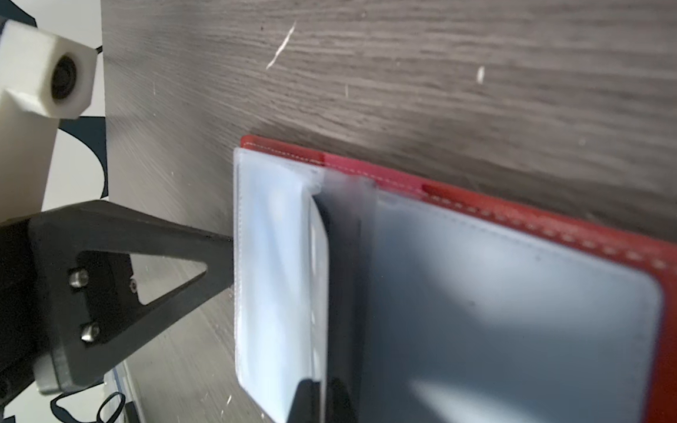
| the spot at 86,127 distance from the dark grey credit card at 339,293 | 589 mm. |
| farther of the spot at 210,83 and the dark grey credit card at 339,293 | The spot at 210,83. |
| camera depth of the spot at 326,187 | 113 mm. |
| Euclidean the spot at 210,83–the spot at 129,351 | 117 mm. |
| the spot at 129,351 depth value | 165 mm. |
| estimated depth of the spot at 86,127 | 559 mm. |
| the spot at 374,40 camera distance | 98 mm. |
